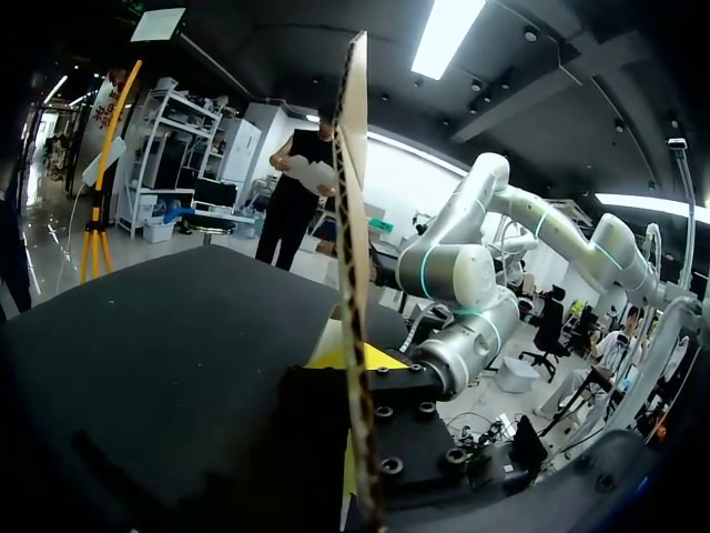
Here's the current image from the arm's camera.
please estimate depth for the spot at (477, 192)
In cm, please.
Its depth is about 44.2 cm.
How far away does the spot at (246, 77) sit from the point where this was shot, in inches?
It's 116.6 in away.
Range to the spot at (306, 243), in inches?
Around 158.5 in.
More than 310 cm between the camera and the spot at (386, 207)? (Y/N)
Y.
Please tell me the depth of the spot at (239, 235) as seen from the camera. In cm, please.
343.2 cm from the camera.
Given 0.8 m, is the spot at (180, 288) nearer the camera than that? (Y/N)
Y.
